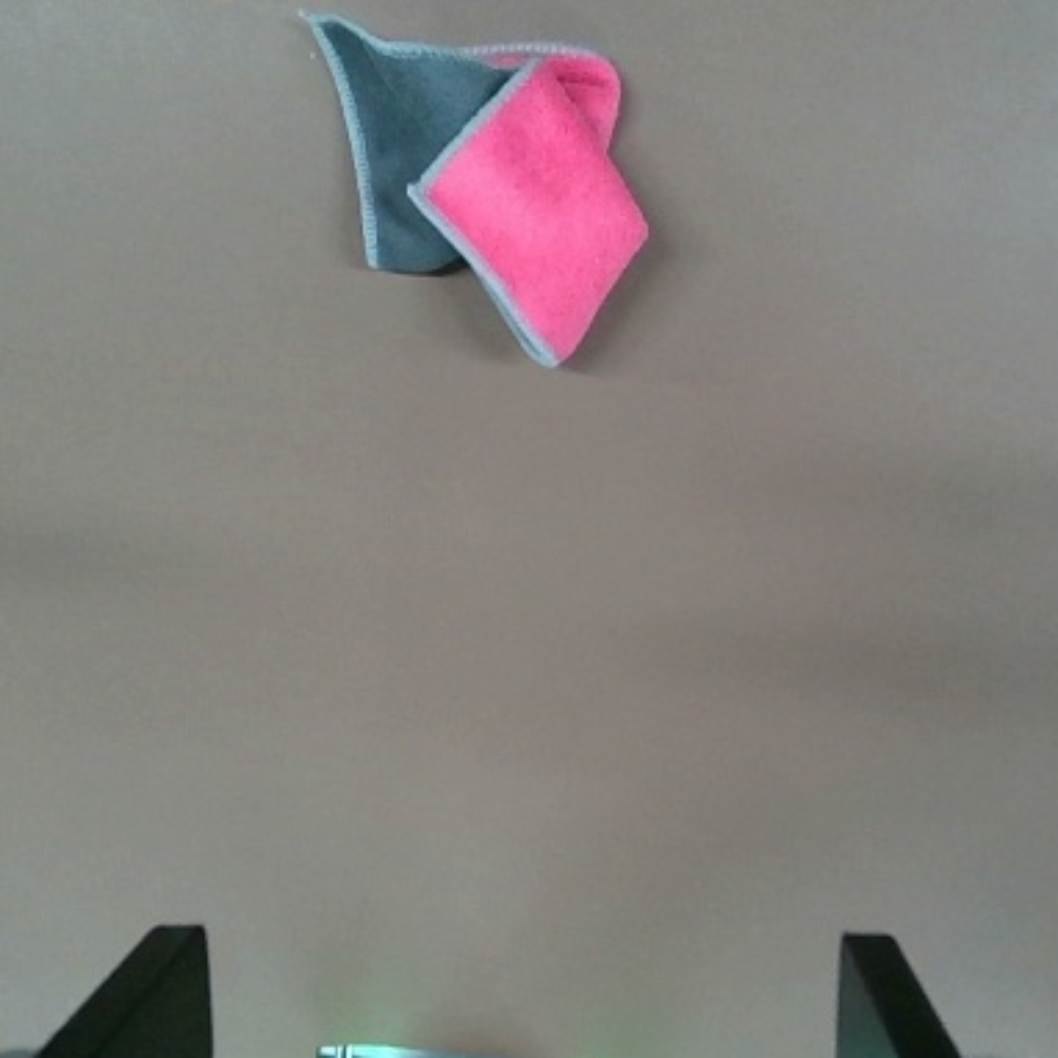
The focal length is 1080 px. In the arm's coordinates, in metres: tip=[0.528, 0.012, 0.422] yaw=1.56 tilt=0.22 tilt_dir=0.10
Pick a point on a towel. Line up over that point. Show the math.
Towel: at (483, 170)
Going straight down, the gripper lands at: (554, 417)
Offset right in the picture ~ -0.029 m
Offset up in the picture ~ 0.122 m
Picture right, in the arm's axes = (cos(yaw), sin(yaw)) = (cos(1.56), sin(1.56)) = (0.011, 1.000)
Picture up, in the arm's axes = (-sin(yaw), cos(yaw)) = (-1.000, 0.011)
Move = offset right * picture right + offset up * picture up = -0.029 * (0.011, 1.000) + 0.122 * (-1.000, 0.011) = (-0.122, -0.028) m
Target = tip + move = (0.528, 0.012) + (-0.122, -0.028) = (0.406, -0.016) m
Distance to move = sqrt((-0.122)**2 + (-0.028)**2) = 0.125 m
Lined up before moving (within 0.02 m)? 0.125 >= 0.02, so no
